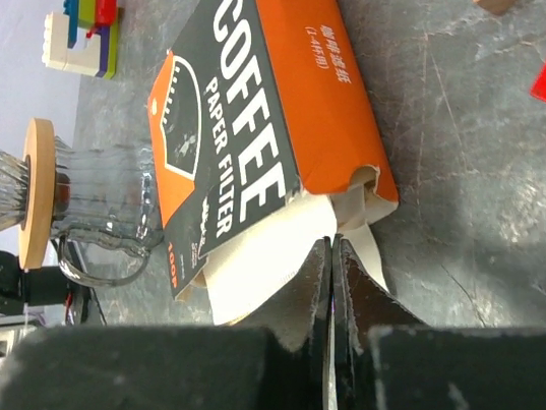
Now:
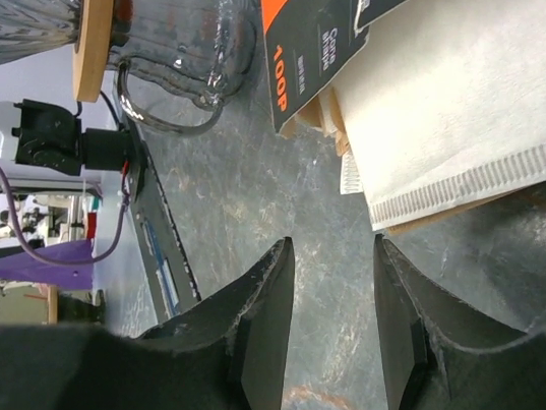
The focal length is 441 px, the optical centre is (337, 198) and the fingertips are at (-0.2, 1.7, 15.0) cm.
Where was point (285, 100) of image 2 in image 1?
[175, 280]
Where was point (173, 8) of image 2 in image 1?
[103, 187]
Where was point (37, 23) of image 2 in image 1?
out of view
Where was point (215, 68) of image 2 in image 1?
[140, 226]
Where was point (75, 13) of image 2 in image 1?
[21, 202]
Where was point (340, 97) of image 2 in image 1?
[205, 279]
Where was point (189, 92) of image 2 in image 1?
[120, 247]
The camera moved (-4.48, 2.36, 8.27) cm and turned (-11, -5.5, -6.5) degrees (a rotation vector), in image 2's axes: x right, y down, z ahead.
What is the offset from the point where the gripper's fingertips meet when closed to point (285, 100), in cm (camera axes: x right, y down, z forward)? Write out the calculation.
In image 1: (175, 280)
Lens distortion: small
Corrected for the turn = (175, 280) rotated by (11, 5.5, 6.5) degrees = (220, 178)
Disparity in y = 178 - 100 = 78 px
Pixels from centre = 178 - 198 = -20 px
Depth = (focal length * move down - pixels from centre * move ahead) / disparity = (441 * 2.36 - (-20) * 8.27) / 78 = (1040.76 - (-165.4)) / 78 = 1206.16 / 78 = 15.5 cm
Right of the camera = (x - centre x) * depth / focal length = (285 - 337) * 15.5 / 441 = -1.8 cm
Down from the camera = (y - centre y) * depth / focal length = (100 - 198) * 15.5 / 441 = -3.4 cm
From the fingertips = (right, down, depth) - fingertips = (-1.8, -3.4, 15.5) - (-0.2, 1.7, 15.0) = (-1.6, -5.1, 0.5) cm
Would the fingertips close on that exact spot? no
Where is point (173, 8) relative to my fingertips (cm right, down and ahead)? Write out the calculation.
In image 1: (103, 187)
Lens distortion: small
Corrected for the turn = (103, 187) rotated by (11, 5.5, 6.5) degrees = (156, 79)
Disparity in y = 79 - 8 = 71 px
Pixels from centre = 79 - 198 = -119 px
Depth = (focal length * move down - pixels from centre * move ahead) / disparity = (441 * 2.36 - (-119) * 8.27) / 71 = (1040.76 - (-984.13)) / 71 = 2024.89 / 71 = 28.5 cm
Right of the camera ≈ -10.7 cm
Down from the camera ≈ -12.4 cm
From the fingertips = (right, down, depth) - fingertips = (-10.7, -12.4, 28.5) - (-0.2, 1.7, 15.0) = (-10.5, -14.1, 13.5) cm
Would the fingertips close on that exact spot? no
